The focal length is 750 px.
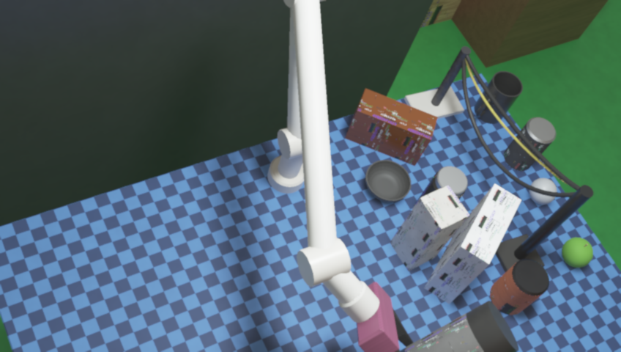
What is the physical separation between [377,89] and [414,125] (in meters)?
0.642

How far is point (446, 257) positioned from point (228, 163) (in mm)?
467

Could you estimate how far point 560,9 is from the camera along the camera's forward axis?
293.6cm

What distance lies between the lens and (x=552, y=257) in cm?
154.8

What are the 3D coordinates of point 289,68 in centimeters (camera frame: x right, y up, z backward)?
(-3.6, 18.5, -128.6)

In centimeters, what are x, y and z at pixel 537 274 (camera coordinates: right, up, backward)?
(42.3, -18.4, -139.0)

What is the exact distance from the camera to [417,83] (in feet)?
9.725

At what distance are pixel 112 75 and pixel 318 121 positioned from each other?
582mm

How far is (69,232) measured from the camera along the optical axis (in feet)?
4.459

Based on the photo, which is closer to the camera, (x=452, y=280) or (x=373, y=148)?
(x=452, y=280)

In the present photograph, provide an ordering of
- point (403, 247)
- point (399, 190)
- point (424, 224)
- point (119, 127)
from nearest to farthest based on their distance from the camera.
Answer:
1. point (424, 224)
2. point (403, 247)
3. point (399, 190)
4. point (119, 127)

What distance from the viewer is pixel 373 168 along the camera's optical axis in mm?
1547

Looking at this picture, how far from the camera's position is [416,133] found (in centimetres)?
150.7

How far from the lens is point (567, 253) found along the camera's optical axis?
1517 millimetres

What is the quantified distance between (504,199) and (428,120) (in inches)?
10.11

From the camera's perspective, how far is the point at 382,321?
1.115 meters

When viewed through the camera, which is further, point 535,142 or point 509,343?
point 535,142
